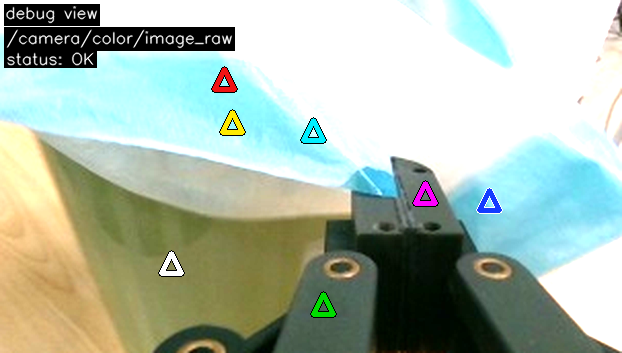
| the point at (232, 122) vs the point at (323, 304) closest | point at (323, 304) |
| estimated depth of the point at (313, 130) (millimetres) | 103 |
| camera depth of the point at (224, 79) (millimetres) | 104 |
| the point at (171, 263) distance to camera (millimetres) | 194 |
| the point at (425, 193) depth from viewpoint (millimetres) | 92 |
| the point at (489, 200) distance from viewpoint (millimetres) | 121 |
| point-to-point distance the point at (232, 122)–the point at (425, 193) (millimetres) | 47 |
